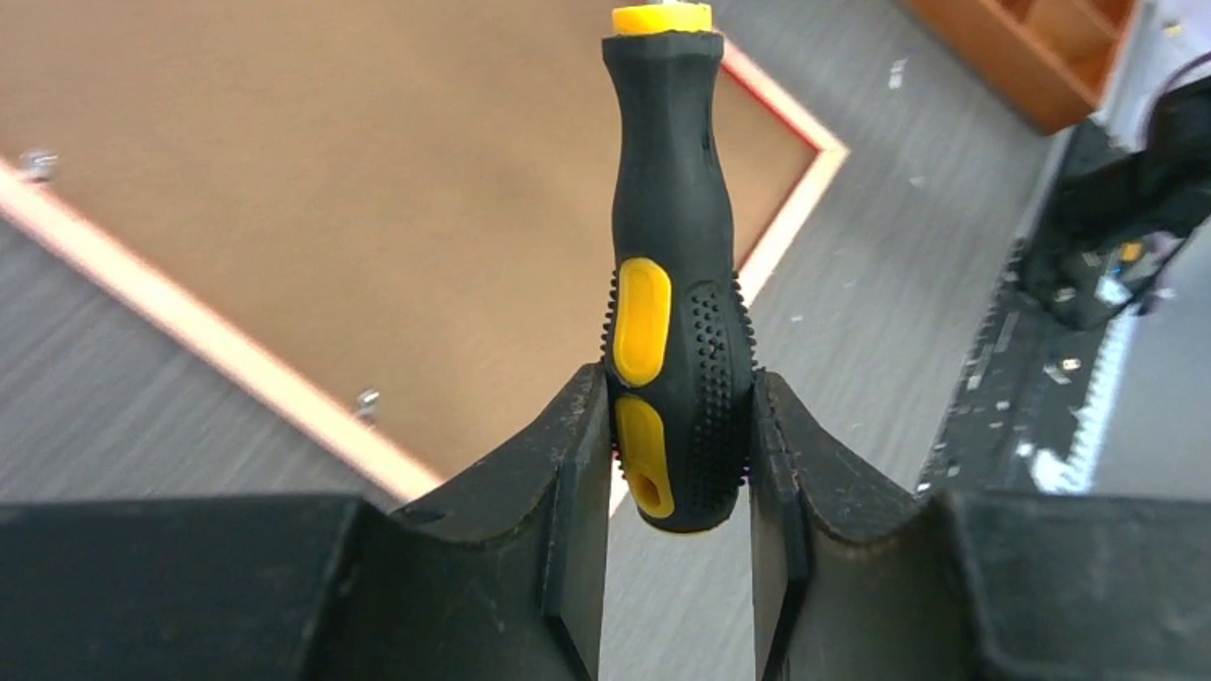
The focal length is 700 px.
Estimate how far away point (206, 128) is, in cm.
33.6
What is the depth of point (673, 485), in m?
0.13
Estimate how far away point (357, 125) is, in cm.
36.4
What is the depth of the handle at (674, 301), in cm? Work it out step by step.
Real size ≈ 9.3 cm
Edge pixels: (650, 6), (694, 532)
Size in pixels = √((694 − 650)² + (532 − 6)²) = 528 px
Depth = focal length × real size / size in pixels = 700 × 9.3 / 528 = 12.3 cm
